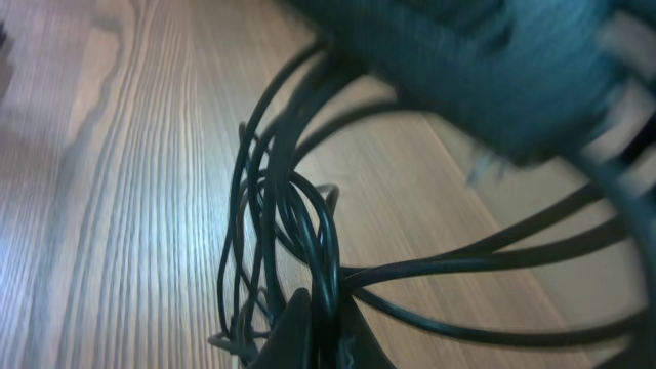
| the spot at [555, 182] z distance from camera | 54.4 cm |
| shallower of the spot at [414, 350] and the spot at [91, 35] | the spot at [414, 350] |
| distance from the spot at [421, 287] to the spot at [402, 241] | 7.0 cm |
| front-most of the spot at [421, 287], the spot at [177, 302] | the spot at [177, 302] |
